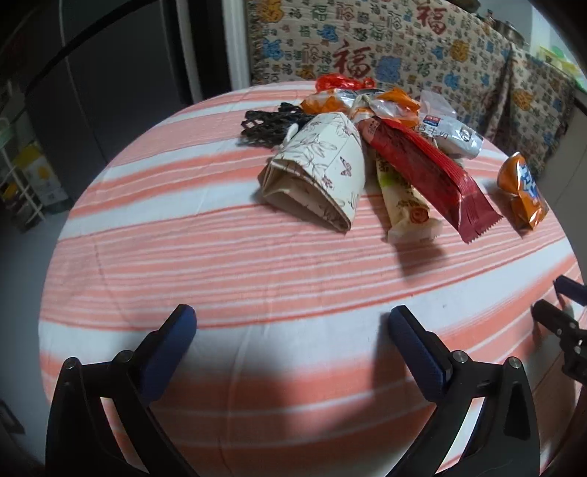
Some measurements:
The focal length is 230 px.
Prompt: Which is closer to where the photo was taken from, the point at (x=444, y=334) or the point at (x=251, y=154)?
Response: The point at (x=444, y=334)

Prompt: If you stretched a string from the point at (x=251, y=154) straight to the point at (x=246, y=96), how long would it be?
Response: ~0.172 m

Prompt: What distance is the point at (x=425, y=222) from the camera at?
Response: ~0.123 m

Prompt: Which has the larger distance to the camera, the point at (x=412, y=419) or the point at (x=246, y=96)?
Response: The point at (x=246, y=96)

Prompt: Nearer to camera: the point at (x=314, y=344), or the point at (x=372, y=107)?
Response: The point at (x=314, y=344)

